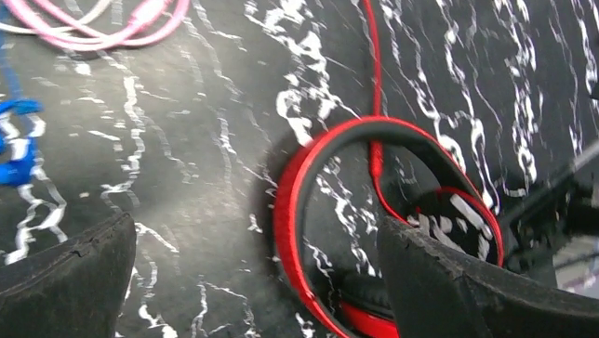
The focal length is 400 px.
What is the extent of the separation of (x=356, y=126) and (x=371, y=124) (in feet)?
0.05

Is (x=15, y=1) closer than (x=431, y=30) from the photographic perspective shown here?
Yes

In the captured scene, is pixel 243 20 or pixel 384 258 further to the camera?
pixel 243 20

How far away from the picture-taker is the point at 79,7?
0.801 feet

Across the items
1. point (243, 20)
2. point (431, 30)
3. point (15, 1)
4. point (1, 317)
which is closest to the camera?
point (1, 317)

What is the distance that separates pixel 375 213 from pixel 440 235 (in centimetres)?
5.7

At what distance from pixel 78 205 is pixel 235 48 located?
0.16m

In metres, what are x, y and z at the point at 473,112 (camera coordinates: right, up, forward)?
(0.178, 0.058, 0.430)

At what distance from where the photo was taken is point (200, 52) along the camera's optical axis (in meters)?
0.28

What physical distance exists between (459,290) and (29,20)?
26.9 centimetres

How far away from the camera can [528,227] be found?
474 mm

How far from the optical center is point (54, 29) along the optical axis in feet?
0.77

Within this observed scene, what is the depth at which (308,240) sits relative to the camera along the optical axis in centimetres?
33.7

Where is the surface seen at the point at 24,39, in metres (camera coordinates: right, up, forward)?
(-0.168, 0.080, 0.230)

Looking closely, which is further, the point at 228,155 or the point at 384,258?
the point at 228,155

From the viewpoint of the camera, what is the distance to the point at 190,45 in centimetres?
28.1

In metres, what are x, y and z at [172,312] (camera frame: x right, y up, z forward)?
(-0.092, -0.104, 0.282)

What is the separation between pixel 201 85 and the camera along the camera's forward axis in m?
0.29

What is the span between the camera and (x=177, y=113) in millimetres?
278

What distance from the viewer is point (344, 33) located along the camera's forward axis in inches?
13.66

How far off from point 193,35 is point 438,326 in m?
0.25

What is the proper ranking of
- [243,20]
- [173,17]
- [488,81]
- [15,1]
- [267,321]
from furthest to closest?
[488,81] > [267,321] > [243,20] > [173,17] > [15,1]

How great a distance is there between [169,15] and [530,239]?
44.7 cm
